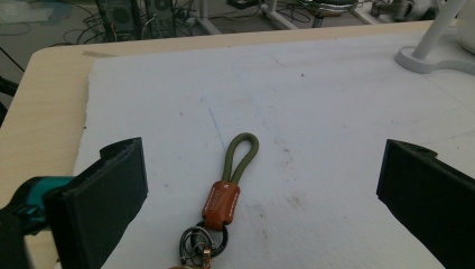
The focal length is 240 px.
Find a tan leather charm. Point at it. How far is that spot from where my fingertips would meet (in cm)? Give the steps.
Where the fingertips would meet: pixel (258, 150), depth ≈ 11.4 cm
Tan leather charm: pixel (220, 205), depth ≈ 18.8 cm
Forward = object depth − fingertip depth = 18.8 − 11.4 = 7.4 cm
Right of the fingertips ≈ -2.3 cm
Down from the fingertips ≈ 4.8 cm
Straight-line distance = √(forward² + right² + down²) = √(7.4² + (-2.3)² + 4.8²) = 9.1 cm
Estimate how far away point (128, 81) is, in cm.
30.4
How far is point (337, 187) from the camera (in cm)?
22.4
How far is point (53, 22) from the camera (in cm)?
174.3
